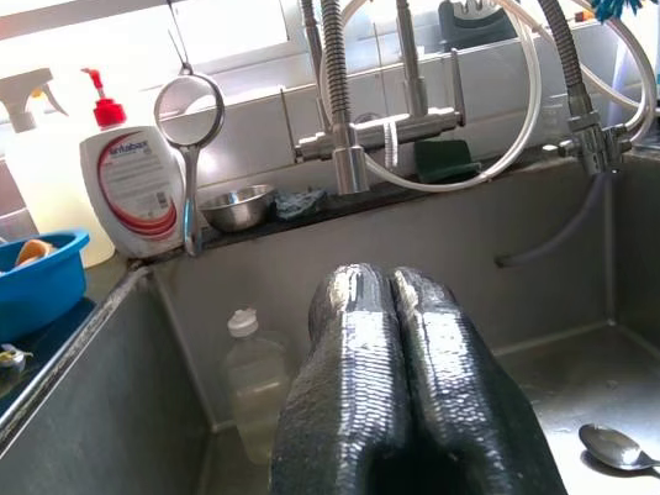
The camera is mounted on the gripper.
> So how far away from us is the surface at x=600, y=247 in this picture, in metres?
Around 0.57 m.
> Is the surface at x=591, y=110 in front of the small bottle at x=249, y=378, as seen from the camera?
Yes.
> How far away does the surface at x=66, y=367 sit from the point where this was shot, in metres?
Around 0.33 m.
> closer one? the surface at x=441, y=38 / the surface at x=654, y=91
The surface at x=654, y=91.
